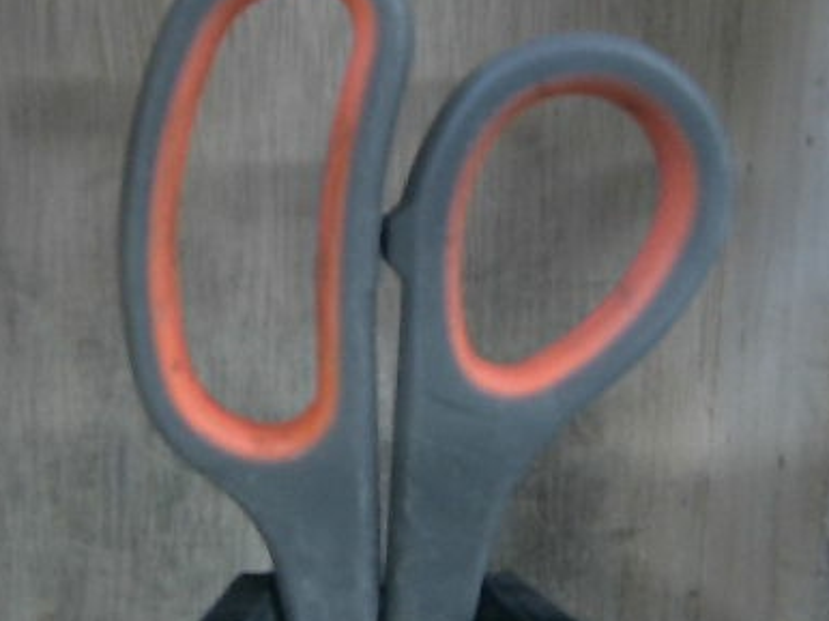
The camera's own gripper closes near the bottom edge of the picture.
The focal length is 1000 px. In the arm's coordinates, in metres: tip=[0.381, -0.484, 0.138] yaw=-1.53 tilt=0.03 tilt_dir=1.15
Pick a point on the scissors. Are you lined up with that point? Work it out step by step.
Scissors: at (327, 514)
Spot straight below the gripper: (373, 615)
Gap right in the image ≈ -0.007 m
Gap up in the image ≈ 0.026 m
Image right, in the arm's axes = (cos(yaw), sin(yaw)) = (cos(-1.53), sin(-1.53)) = (0.041, -0.999)
Image up, in the arm's axes = (-sin(yaw), cos(yaw)) = (0.999, 0.041)
Move = gap right * image right + gap up * image up = -0.007 * (0.041, -0.999) + 0.026 * (0.999, 0.041) = (0.026, 0.008) m
Goal = tip + move = (0.381, -0.484) + (0.026, 0.008) = (0.407, -0.476) m
Distance to move = sqrt(0.026^2 + 0.008^2) = 0.027 m
Lined up (within 0.02 m)? 0.027 >= 0.02, so no
